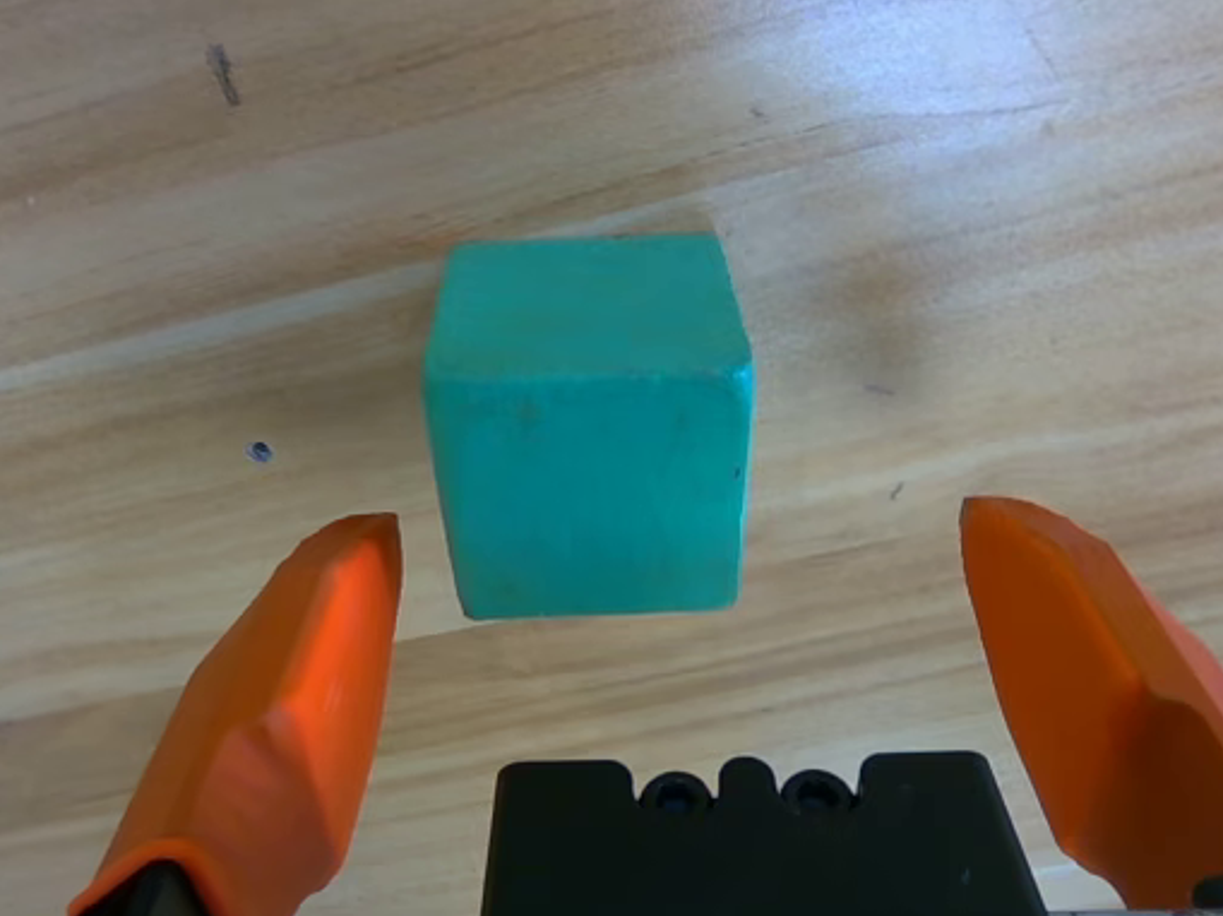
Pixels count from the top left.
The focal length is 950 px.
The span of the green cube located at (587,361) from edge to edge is 39 mm.
